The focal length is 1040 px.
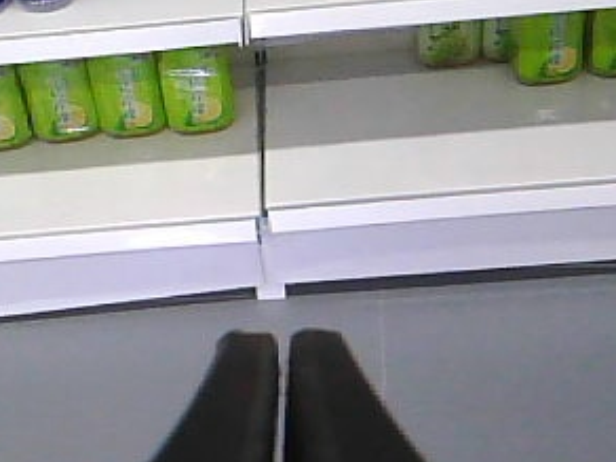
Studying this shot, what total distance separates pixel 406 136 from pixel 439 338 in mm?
287

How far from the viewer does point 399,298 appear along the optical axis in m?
1.43

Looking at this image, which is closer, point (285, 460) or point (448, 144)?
point (285, 460)

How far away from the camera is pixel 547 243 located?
4.672 ft

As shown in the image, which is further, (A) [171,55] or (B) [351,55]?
(B) [351,55]

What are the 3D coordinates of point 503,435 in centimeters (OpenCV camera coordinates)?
(22.4, 23.5, 123.6)

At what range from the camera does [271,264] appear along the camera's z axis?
4.658ft

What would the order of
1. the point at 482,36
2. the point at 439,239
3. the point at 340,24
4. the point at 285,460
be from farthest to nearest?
1. the point at 482,36
2. the point at 439,239
3. the point at 340,24
4. the point at 285,460

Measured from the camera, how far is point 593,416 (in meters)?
1.25

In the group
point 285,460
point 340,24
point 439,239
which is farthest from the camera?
point 439,239

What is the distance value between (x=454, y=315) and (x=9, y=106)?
68.7cm

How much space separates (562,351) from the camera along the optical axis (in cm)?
133.9

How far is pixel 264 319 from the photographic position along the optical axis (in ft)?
4.65

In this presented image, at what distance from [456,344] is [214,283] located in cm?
33.7

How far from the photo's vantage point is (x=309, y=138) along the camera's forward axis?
1.47 meters

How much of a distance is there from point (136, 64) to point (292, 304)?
397 mm

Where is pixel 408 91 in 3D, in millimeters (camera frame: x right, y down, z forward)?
(149, -207, 1544)

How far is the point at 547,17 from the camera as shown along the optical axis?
1.45m

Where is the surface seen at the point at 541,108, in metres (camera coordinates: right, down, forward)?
(0.331, -0.175, 1.486)

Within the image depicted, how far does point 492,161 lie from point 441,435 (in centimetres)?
37.7

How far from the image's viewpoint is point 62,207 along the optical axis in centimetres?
139.3

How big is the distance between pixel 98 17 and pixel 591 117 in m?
0.69

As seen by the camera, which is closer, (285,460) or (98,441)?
(285,460)
